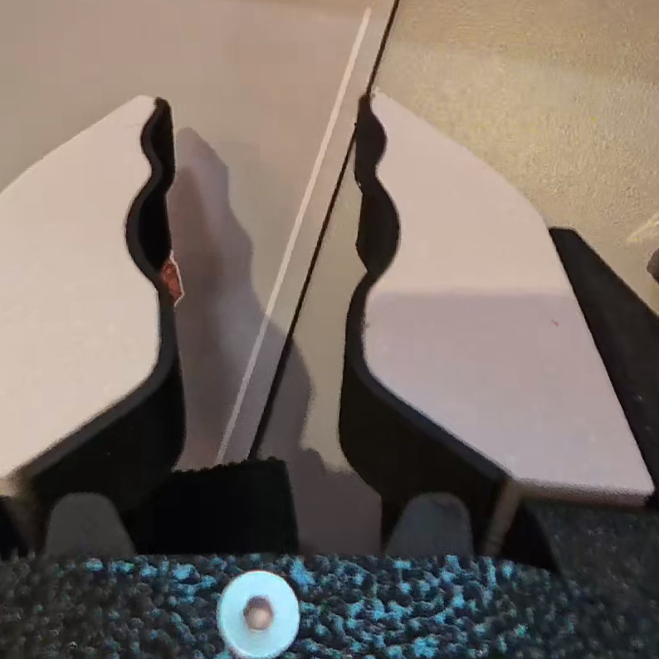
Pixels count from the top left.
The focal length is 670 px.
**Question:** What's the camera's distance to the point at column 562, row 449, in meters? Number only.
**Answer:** 0.072

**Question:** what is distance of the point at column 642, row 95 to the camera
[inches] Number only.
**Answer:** 5.1

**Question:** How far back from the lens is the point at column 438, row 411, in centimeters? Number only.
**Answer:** 7.3

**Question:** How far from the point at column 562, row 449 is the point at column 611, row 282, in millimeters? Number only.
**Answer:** 27

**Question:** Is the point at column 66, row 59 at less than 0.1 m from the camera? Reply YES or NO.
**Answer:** NO

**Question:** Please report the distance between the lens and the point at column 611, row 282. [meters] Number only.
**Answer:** 0.088

